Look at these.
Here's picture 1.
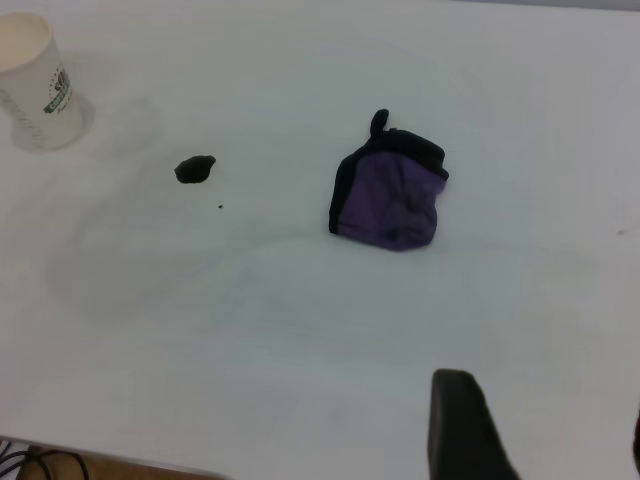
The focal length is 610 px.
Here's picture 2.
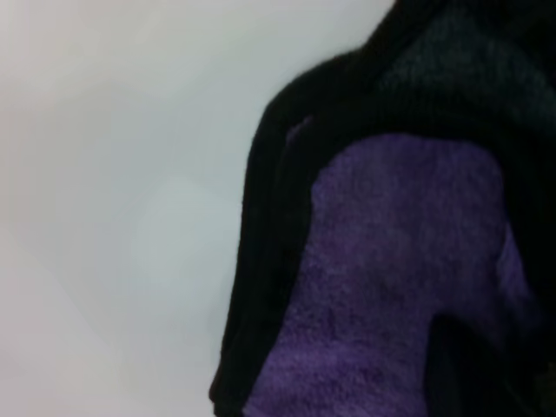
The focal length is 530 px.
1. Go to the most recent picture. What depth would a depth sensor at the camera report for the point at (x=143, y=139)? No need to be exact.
It's roughly 14 cm from the lens.
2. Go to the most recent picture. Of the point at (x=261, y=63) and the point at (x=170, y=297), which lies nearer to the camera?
The point at (x=261, y=63) is the nearer one.
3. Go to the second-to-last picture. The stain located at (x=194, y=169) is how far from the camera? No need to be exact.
It's about 62 cm away.
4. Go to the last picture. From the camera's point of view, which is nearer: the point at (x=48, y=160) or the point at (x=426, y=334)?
the point at (x=426, y=334)
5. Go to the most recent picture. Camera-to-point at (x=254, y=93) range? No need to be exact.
I'd estimate 13 cm.
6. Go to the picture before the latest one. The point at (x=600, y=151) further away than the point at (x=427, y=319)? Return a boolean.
true
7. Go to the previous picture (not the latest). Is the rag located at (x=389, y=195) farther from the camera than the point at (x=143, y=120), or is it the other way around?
The point at (x=143, y=120) is further away.
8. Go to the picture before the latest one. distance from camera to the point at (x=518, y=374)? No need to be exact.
Close to 48 cm.
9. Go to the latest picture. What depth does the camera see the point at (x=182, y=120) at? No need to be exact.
I'd estimate 14 cm.
